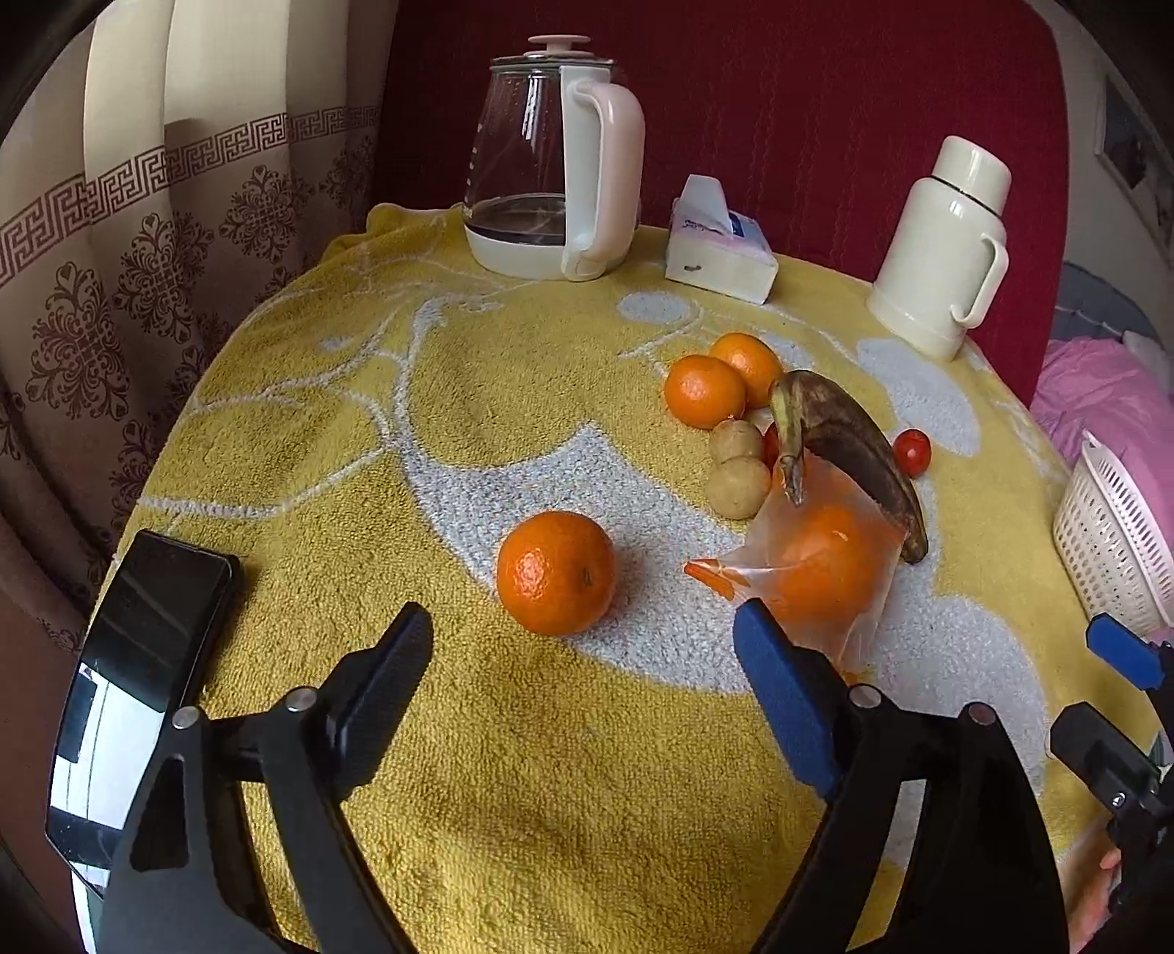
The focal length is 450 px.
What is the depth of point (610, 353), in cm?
25.7
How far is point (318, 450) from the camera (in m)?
0.192
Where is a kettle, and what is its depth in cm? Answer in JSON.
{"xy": [552, 190], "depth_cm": 28.5}
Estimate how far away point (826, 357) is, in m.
0.294
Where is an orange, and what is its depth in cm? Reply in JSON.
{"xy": [556, 561], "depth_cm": 12.9}
